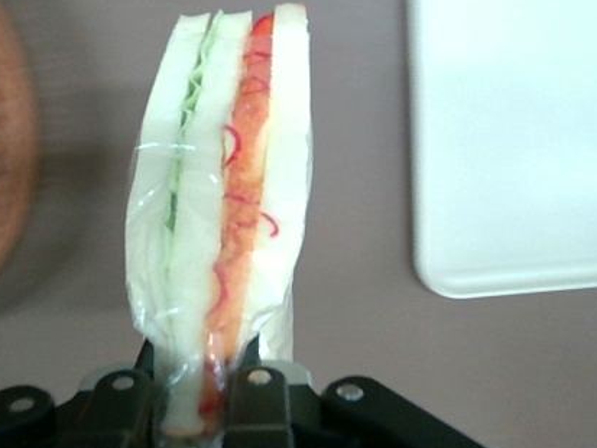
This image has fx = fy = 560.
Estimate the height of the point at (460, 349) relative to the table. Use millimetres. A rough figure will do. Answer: roughly 0 mm
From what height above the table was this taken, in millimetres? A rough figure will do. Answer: roughly 396 mm
